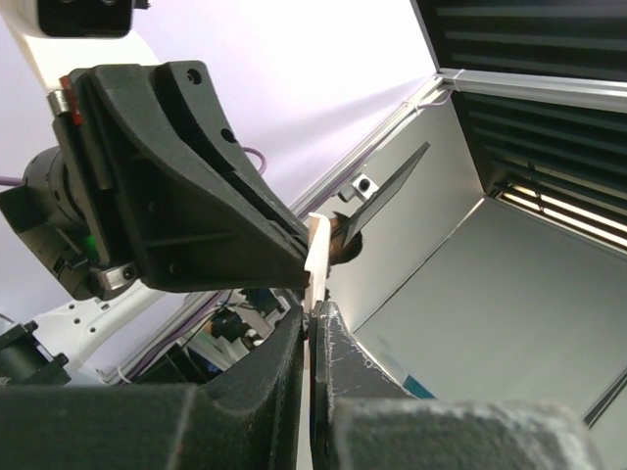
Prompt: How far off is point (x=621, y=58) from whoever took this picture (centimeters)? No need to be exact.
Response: 206

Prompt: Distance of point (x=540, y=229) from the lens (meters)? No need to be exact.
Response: 3.24

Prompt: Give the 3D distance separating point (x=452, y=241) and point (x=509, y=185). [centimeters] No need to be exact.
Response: 65

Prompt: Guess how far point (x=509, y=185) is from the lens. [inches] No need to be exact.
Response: 132

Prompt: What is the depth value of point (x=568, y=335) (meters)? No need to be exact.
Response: 2.69

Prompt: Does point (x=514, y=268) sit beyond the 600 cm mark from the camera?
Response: no

